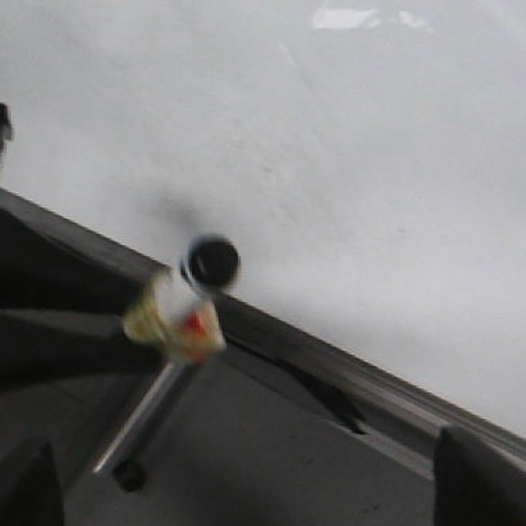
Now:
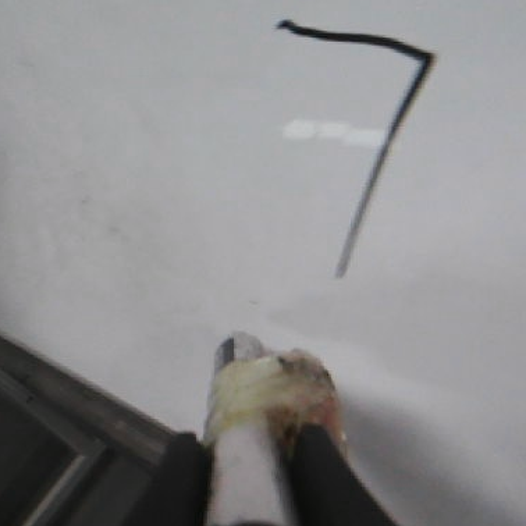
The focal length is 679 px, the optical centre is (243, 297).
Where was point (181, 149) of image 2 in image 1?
[329, 106]
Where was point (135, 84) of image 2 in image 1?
[284, 48]
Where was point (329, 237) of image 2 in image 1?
[467, 181]
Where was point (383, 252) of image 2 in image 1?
[517, 194]
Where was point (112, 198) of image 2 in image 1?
[260, 147]
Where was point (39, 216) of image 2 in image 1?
[189, 162]
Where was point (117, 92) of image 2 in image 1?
[267, 55]
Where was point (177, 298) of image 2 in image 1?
[323, 232]
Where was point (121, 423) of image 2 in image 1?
[270, 335]
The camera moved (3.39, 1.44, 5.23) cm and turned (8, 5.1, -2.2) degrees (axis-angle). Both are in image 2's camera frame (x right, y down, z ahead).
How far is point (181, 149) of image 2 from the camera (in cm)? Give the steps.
Same point in image 1: (329, 106)
Lens distortion: small
With the camera's turn undone = (329, 106) rotated by (-8, -5.1, 2.2) degrees = (272, 208)
Shift in x = 272 - 181 = 91 px
Pixels from centre = 272 - 243 = 29 px
Depth = (focal length * move right - pixels from centre * move ahead) / shift = (679 * 3.39 - 29 * 5.23) / 91 = (2301.81 - 151.67) / 91 = 2150.14 / 91 = 23.6 cm
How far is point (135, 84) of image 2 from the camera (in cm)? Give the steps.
Same point in image 1: (284, 48)
Lens distortion: small
With the camera's turn undone = (284, 48) rotated by (-8, -5.1, 2.2) degrees = (230, 152)
Shift in x = 230 - 135 = 95 px
Pixels from centre = 230 - 243 = -13 px
Depth = (focal length * move right - pixels from centre * move ahead) / shift = (679 * 3.39 - (-13) * 5.23) / 95 = (2301.81 - (-67.99)) / 95 = 2369.8 / 95 = 24.9 cm
